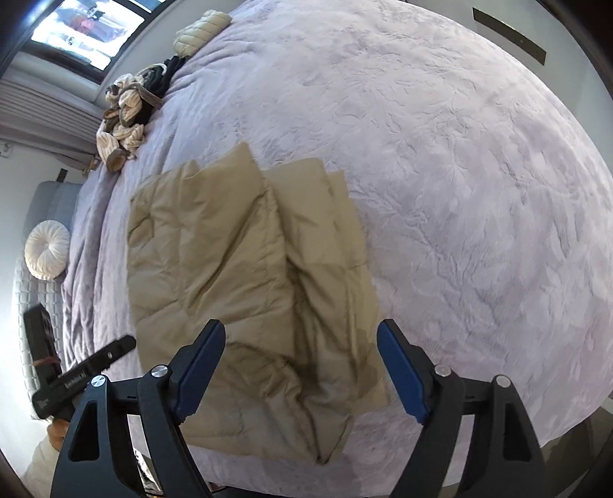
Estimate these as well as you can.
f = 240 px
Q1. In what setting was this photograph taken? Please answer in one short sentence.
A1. The photograph was taken in a bedroom, above a bed.

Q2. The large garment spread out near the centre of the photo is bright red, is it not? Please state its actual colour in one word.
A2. Khaki

Q3. How far is the spot at pixel (430, 246) from where the picture was taken? Reply in plain English.
A3. Approximately 6 in.

Q4. Tell me if the spot at pixel (172, 133) is beyond 12 in from the camera.
A4. yes

Q5. Compare the spot at pixel (229, 134) with the lilac bedspread @ (459, 191): which one is closer to the camera? Reply in plain English.
A5. It looks like the lilac bedspread @ (459, 191) is nearer.

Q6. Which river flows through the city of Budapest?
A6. The Danube

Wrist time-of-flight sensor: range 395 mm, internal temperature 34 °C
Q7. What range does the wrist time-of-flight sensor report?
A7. 395 mm

Q8. Work out how far the spot at pixel (420, 225) is from the camera's viewpoint. Reply in plain English.
A8. Maybe 7 in.

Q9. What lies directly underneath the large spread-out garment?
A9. A pale lilac bedspread

